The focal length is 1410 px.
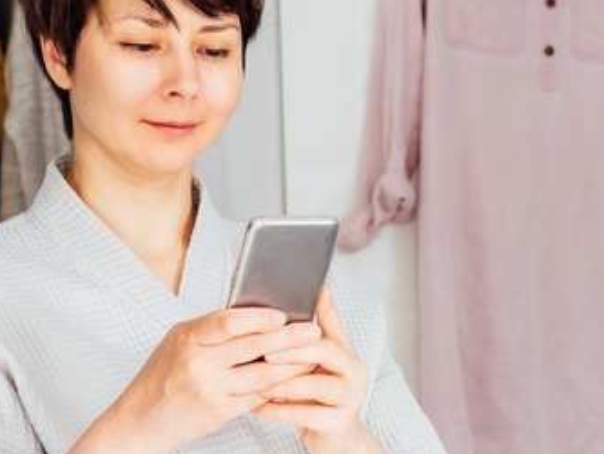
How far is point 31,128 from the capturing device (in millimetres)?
2456

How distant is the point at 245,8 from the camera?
116cm

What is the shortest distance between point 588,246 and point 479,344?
0.27 m

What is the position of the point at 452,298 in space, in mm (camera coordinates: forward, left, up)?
(2473, -262, -125)

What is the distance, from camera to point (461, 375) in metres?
2.50

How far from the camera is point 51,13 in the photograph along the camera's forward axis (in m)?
1.16

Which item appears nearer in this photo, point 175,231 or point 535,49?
point 175,231

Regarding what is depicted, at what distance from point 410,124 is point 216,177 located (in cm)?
35

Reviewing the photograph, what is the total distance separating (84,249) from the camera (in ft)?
3.96

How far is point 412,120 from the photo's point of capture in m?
2.49

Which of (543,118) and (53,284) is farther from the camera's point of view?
(543,118)

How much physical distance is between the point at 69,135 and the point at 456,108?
1301 millimetres

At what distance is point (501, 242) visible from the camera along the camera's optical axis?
2.50m

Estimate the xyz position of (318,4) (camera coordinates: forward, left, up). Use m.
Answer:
(2.47, -0.03, 0.39)

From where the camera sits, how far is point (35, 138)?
246cm

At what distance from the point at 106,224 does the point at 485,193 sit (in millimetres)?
1356

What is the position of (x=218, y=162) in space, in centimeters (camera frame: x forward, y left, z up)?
(249, 15, 11)

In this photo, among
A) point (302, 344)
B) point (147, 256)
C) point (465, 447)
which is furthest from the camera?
point (465, 447)

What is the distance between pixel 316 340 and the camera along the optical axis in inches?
40.7

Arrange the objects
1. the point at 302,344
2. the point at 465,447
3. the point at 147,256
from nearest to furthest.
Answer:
the point at 302,344, the point at 147,256, the point at 465,447

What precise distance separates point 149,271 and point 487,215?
1354 mm

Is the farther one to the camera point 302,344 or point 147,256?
point 147,256

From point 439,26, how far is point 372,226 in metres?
0.37
